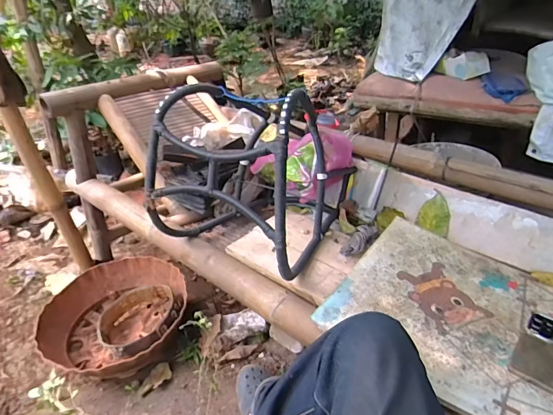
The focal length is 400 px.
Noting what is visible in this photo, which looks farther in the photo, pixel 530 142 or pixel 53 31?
pixel 53 31

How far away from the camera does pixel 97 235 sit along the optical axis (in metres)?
1.358

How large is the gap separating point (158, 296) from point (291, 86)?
4.911ft

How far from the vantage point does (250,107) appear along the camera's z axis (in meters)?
0.933

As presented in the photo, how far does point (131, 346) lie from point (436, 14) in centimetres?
159.1

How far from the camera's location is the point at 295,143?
3.380 ft

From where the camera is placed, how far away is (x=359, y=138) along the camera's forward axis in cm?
113.5

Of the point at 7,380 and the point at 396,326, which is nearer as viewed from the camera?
the point at 396,326

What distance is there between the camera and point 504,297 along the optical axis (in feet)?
2.522

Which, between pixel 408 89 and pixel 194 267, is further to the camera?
pixel 408 89

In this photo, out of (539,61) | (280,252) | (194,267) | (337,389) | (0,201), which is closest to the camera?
(337,389)

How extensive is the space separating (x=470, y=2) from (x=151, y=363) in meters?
1.667

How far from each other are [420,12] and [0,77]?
56.74 inches

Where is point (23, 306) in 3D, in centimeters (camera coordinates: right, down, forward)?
(-80.4, 31.8, 132.8)

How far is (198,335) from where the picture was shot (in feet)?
3.749

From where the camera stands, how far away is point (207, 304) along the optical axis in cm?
124.4

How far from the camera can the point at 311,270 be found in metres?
0.853

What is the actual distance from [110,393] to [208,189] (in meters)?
0.637

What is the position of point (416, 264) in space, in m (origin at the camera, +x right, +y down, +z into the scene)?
(0.302, 0.123, 0.837)

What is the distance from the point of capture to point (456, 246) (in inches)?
34.80

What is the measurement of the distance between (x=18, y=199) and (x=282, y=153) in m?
1.614

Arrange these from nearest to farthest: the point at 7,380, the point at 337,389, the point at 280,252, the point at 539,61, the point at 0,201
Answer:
the point at 337,389, the point at 280,252, the point at 7,380, the point at 539,61, the point at 0,201

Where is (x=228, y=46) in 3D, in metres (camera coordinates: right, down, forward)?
(-0.300, -1.026, 2.570)
